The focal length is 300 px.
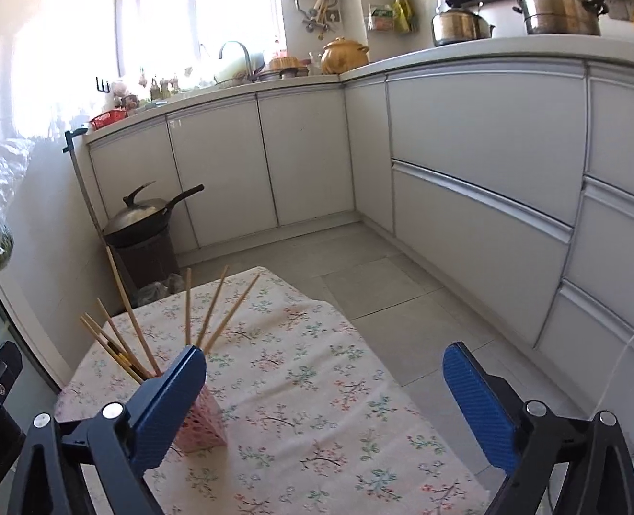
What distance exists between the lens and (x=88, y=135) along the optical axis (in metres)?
0.935

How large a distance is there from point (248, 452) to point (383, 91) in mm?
1114

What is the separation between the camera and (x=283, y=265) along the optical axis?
1298mm

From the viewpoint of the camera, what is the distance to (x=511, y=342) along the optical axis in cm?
70.0

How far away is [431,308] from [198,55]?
6.222 ft

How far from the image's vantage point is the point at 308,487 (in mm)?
270

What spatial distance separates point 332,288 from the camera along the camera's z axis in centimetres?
110.1

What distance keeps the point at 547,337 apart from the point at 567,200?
1.067 feet

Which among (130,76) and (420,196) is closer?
(420,196)

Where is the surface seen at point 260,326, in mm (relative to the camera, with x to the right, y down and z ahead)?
(-106, 128, 540)

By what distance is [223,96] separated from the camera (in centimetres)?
109.3

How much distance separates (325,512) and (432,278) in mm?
953

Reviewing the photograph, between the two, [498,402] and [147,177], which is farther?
[147,177]

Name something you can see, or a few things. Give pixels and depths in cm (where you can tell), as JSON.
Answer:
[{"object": "chopsticks", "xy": [188, 314]}, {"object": "holder", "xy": [206, 424], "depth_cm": 30.4}]

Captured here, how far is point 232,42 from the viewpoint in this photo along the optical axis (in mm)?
1269

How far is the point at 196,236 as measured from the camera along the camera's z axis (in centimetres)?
134.3

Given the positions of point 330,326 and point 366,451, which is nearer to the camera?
point 366,451

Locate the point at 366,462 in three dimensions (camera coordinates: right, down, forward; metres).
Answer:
(0.058, 0.247, 0.291)
